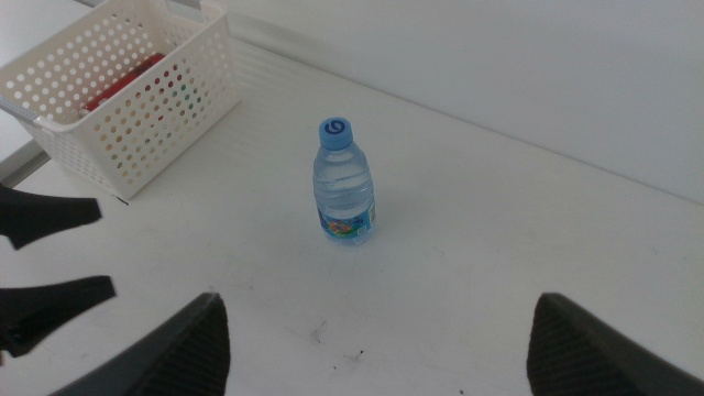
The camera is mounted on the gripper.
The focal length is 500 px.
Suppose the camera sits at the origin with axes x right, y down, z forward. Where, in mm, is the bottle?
[-9, -10, 506]
